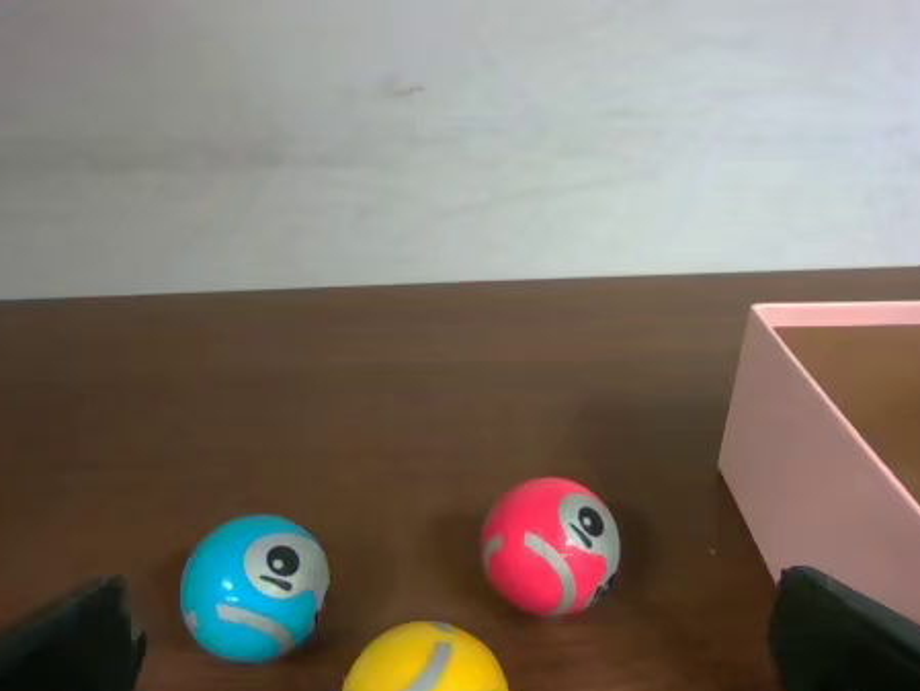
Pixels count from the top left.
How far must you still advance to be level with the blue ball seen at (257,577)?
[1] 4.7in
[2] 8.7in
1
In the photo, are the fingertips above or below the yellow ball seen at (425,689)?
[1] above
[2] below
1
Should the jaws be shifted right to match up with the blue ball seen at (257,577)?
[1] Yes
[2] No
2
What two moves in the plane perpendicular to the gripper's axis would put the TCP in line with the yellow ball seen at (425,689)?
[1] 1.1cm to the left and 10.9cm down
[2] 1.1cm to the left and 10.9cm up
1
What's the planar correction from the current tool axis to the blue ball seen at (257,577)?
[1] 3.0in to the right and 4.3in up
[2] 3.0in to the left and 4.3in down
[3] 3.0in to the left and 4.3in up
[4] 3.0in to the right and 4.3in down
2
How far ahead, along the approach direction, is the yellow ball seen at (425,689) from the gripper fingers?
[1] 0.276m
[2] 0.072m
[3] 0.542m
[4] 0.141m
2
